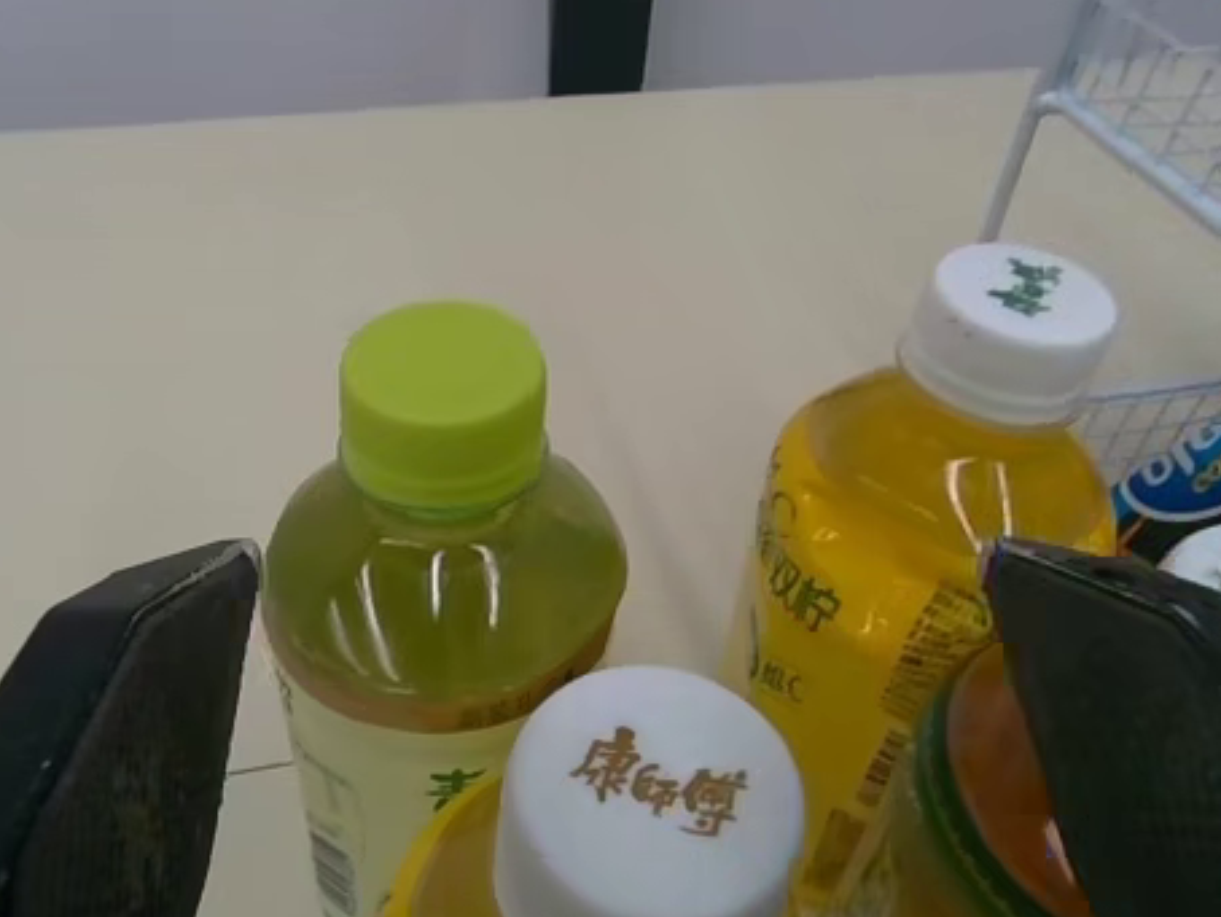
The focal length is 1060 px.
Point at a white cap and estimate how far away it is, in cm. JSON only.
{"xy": [652, 805], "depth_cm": 10.0}
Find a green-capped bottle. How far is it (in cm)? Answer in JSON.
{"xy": [442, 563], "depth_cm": 15.6}
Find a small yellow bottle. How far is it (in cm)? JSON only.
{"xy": [939, 455], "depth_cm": 17.6}
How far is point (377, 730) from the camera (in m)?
0.16
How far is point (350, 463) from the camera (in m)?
0.15
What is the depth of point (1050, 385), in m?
0.16
